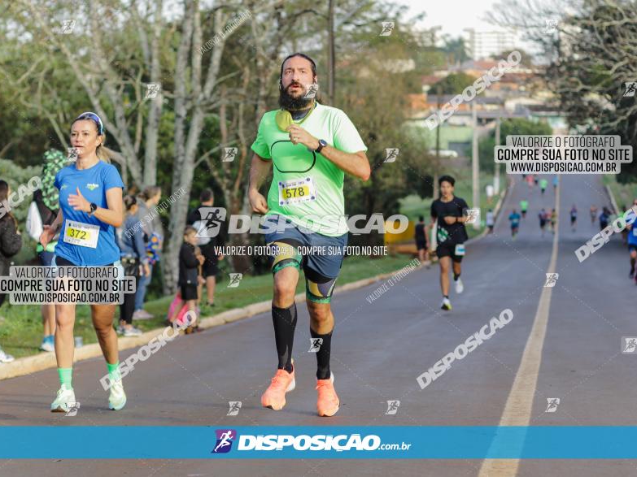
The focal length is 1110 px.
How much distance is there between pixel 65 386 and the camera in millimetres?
7664

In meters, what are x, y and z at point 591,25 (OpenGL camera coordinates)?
(10.12, 7.92, -41.20)

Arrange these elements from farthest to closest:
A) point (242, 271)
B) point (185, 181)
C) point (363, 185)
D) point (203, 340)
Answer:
point (363, 185) > point (242, 271) > point (185, 181) > point (203, 340)

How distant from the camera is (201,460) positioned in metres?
6.03

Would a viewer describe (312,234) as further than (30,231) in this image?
No

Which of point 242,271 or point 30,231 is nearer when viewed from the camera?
point 30,231

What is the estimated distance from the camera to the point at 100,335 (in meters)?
7.95

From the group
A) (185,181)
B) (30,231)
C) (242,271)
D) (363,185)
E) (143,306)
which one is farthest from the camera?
(363,185)

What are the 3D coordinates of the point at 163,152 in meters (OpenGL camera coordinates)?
(-5.58, 3.10, -39.71)

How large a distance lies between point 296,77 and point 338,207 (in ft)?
3.03

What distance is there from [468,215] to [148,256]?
525 cm

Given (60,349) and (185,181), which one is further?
(185,181)

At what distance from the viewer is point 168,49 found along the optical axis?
112 feet

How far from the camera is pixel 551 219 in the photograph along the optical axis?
7198 cm

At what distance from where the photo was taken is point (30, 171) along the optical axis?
25.9 metres

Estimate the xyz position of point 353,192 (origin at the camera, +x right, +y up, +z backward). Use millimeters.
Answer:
(1560, 2068, -49387)

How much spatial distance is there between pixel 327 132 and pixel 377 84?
1723 inches

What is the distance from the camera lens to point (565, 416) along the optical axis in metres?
7.24

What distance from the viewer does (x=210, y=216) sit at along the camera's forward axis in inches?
677

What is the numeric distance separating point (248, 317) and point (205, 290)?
536 centimetres

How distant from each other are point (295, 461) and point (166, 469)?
696 millimetres

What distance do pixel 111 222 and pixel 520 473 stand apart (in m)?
3.37

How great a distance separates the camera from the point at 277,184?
24.3 ft
